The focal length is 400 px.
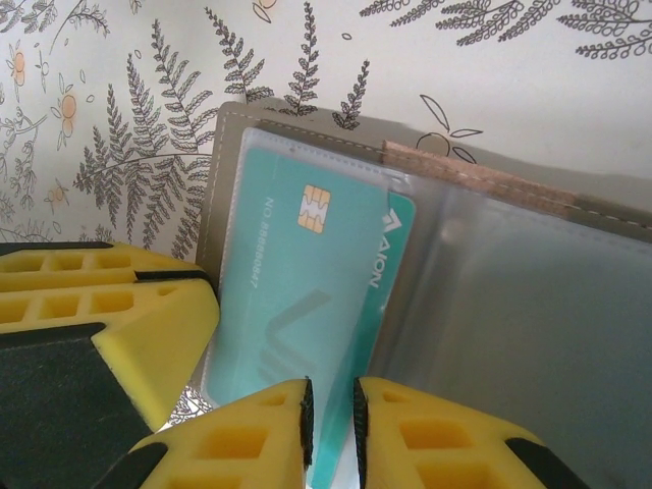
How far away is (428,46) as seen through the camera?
9.8cm

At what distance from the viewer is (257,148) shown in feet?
0.367

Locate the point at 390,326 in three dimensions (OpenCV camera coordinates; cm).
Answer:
(1.5, 2.0, 9.6)

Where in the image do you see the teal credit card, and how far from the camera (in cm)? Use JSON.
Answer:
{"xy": [295, 275], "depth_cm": 10.8}

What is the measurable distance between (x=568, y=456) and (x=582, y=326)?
0.029 metres

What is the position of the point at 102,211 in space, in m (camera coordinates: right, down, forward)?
(-0.103, -0.015, 0.180)

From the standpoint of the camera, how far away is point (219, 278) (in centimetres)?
13.0

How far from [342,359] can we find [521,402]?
42 millimetres

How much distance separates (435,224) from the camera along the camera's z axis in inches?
3.54

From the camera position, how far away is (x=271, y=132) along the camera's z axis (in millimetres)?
112

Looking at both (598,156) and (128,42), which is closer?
(598,156)

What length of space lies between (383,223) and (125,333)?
67 millimetres

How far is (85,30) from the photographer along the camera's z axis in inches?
6.97

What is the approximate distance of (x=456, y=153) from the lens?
9.7 cm

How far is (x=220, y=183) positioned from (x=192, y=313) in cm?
4.6

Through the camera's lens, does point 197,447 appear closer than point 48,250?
Yes

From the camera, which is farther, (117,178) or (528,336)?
(117,178)

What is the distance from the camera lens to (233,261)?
4.77 inches
